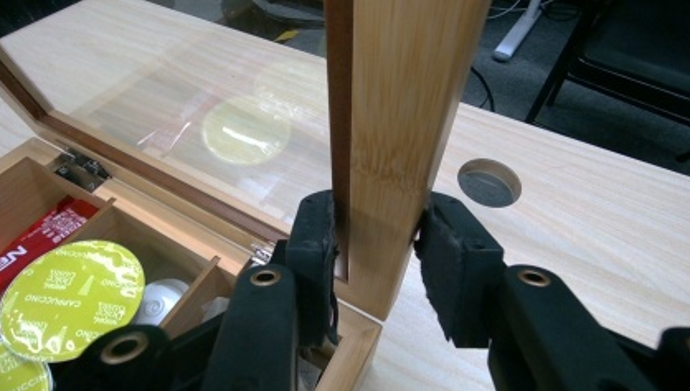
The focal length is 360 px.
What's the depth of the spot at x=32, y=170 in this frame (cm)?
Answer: around 20.7 centimetres
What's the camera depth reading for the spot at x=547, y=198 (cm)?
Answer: around 27.7 centimetres
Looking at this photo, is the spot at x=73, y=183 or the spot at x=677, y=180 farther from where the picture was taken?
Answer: the spot at x=677, y=180
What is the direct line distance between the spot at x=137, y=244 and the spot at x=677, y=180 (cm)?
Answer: around 39.6 centimetres
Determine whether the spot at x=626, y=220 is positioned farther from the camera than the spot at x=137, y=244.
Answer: yep
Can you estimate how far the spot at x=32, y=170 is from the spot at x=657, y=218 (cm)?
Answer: around 42.1 centimetres
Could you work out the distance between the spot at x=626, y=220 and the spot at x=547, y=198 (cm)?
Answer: around 5.7 centimetres
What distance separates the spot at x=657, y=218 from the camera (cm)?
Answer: around 26.6 centimetres
